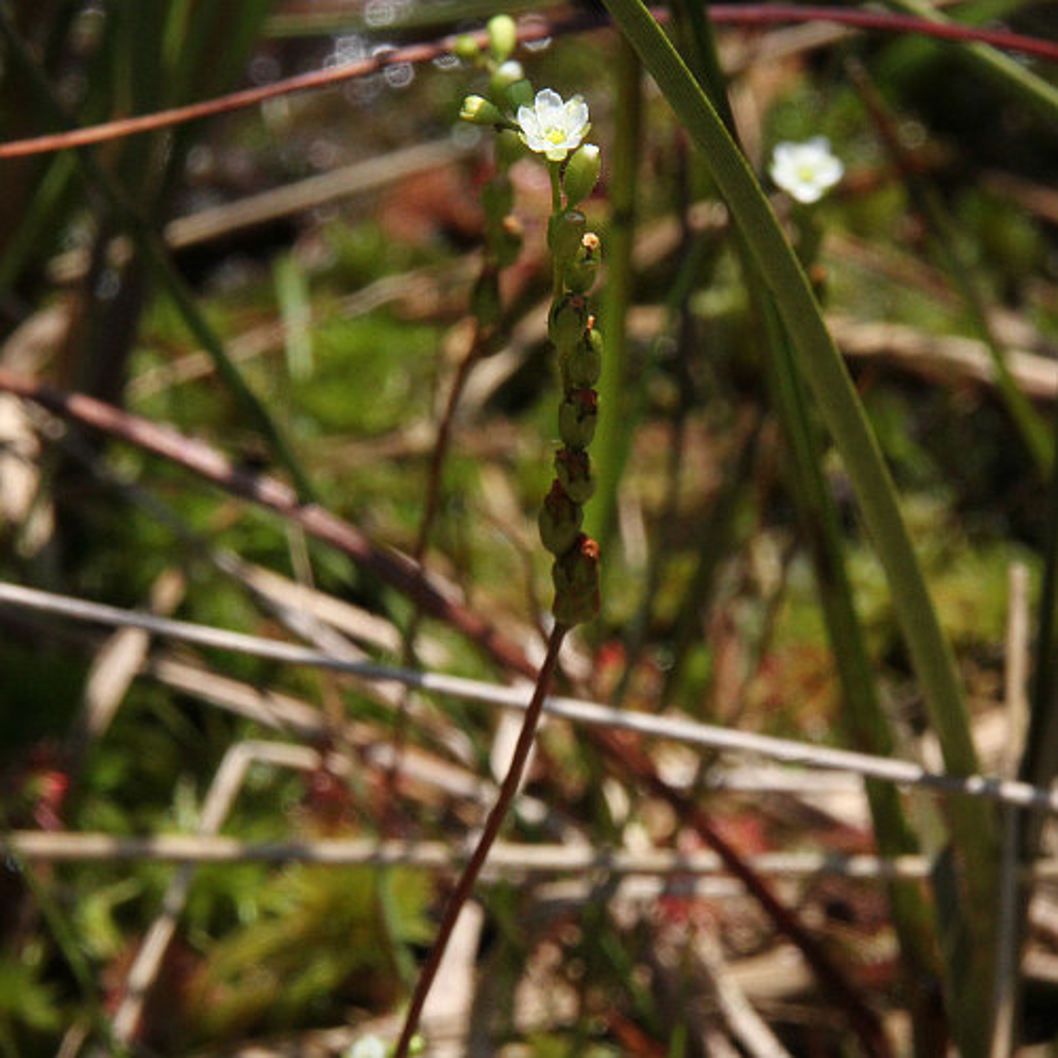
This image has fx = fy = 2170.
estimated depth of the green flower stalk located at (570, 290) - 0.173 m.
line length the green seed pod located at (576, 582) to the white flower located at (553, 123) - 0.038 m.
